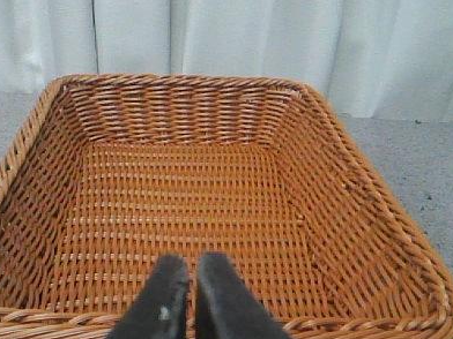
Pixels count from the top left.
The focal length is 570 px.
Right now, the brown wicker basket seen at (128, 168) is 36.3 cm from the gripper tips.
